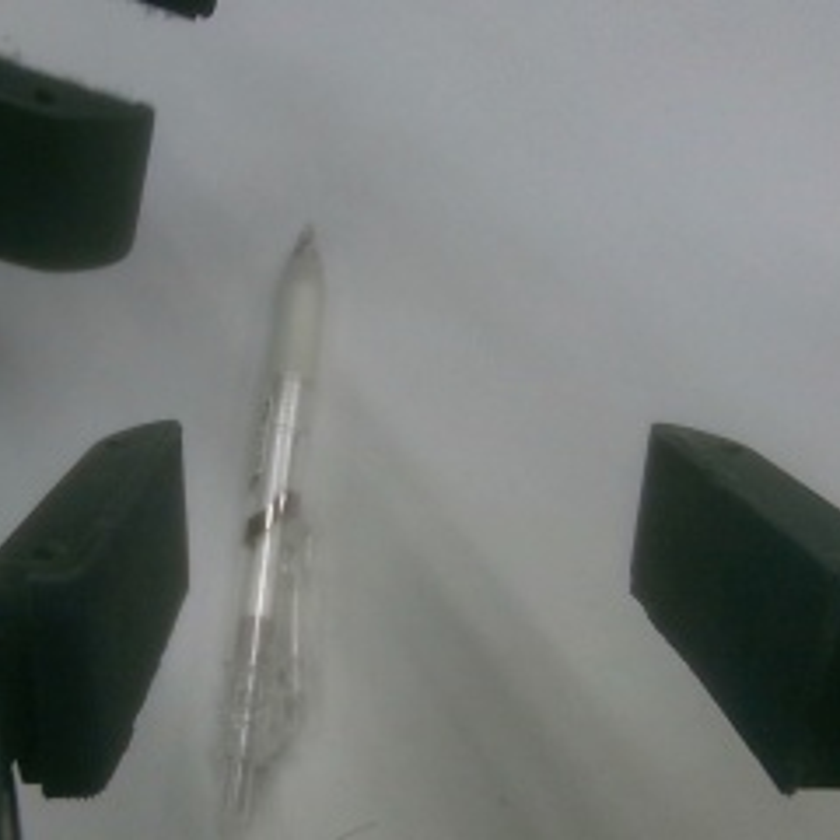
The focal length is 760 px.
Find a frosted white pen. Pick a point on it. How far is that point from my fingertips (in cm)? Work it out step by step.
Where the fingertips would meet: pixel (402, 464), depth ≈ 11.2 cm
Frosted white pen: pixel (264, 701), depth ≈ 14.7 cm
Forward = object depth - fingertip depth = 14.7 - 11.2 = 3.5 cm
Right of the fingertips ≈ -2.4 cm
Down from the fingertips ≈ 4.8 cm
Distance = √(forward² + right² + down²) = √(3.5² + (-2.4)² + 4.8²) = 6.4 cm
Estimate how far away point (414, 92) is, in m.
0.247
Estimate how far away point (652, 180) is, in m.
0.218
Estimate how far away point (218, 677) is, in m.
0.157
